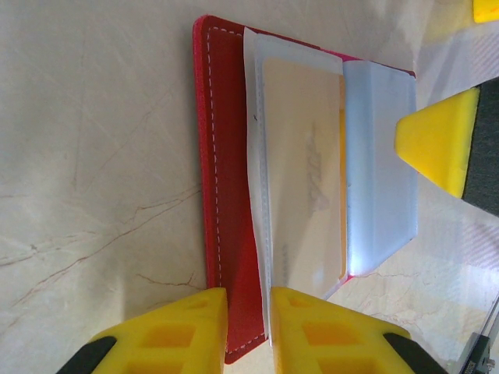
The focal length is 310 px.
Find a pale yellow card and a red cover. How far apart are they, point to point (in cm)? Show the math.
Pale yellow card: at (300, 93), depth ≈ 9.8 cm
Red cover: at (219, 60), depth ≈ 8.3 cm
Gap in the image plane ≈ 2.5 cm
Depth gap = 9.8 - 8.3 = 1.5 cm
Total distance = √(gap in the image plane² + depth gap²) = √(2.5² + 1.5²) = 2.9 cm
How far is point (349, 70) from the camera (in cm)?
12.7
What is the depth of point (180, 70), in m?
0.083
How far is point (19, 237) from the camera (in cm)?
6.1
